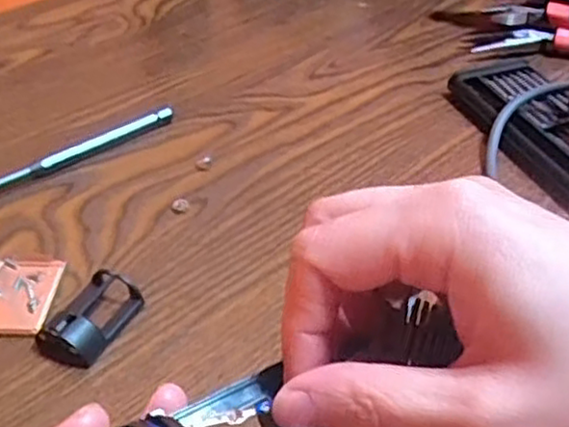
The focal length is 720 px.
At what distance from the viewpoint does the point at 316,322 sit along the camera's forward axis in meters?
0.180

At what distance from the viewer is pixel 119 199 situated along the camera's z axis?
15.97 inches

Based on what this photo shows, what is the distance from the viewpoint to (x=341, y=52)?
1.746 feet

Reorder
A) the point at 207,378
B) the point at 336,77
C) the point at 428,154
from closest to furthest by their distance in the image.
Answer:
the point at 207,378
the point at 428,154
the point at 336,77

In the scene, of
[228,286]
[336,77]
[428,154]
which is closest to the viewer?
[228,286]

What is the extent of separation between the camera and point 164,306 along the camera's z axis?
1.136ft

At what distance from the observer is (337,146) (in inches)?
17.62

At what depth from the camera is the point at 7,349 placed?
0.324m

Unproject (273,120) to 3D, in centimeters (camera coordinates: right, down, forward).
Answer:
(-0.7, -6.0, 46.8)

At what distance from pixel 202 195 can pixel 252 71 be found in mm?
140

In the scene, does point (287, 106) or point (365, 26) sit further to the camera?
point (365, 26)

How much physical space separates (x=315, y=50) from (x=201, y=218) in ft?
0.696

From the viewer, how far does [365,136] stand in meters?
0.457

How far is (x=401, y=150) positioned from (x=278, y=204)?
0.092 m

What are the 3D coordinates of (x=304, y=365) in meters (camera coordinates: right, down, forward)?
(0.005, 0.039, 0.182)

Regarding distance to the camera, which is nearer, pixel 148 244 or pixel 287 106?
pixel 148 244

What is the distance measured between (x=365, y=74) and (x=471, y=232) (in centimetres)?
36.8

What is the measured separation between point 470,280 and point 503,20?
42.6cm

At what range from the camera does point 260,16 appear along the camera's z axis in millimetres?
584

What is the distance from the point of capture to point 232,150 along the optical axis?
440 millimetres

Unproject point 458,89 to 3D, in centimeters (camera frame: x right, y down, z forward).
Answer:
(11.7, -8.4, 48.1)

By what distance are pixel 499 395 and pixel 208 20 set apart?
0.480 metres

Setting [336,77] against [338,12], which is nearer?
[336,77]
